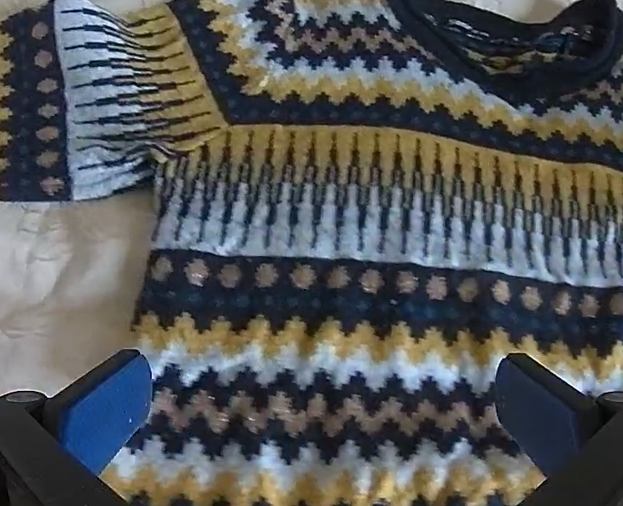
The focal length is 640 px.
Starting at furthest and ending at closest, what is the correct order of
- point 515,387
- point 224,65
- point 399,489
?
point 224,65 → point 399,489 → point 515,387

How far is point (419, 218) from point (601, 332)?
0.113 m

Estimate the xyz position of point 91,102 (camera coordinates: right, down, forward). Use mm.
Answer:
(-123, -82, 331)

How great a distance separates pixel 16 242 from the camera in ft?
0.984

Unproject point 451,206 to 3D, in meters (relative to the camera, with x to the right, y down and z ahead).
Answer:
(0.074, -0.024, 0.328)

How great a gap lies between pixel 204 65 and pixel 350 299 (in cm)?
16.6

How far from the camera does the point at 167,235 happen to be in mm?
299

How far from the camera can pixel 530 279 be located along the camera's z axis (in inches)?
12.29

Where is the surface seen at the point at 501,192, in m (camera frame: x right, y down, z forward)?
(0.104, -0.033, 0.336)

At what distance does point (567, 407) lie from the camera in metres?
0.102

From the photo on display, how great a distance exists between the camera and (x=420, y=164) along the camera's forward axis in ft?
1.115

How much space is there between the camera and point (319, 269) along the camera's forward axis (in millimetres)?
305

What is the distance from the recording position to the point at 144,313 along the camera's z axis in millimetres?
285

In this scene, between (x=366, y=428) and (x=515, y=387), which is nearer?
(x=515, y=387)

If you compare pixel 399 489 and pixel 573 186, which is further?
pixel 573 186

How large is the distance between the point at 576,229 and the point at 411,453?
0.158m

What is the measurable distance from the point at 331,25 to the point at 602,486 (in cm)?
35.2

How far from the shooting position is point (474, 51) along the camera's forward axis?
39.3cm

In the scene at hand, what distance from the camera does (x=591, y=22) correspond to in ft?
1.300

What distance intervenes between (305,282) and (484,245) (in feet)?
0.314

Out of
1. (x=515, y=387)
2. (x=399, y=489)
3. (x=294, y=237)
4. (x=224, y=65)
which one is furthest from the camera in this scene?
(x=224, y=65)

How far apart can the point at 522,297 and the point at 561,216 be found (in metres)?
0.059
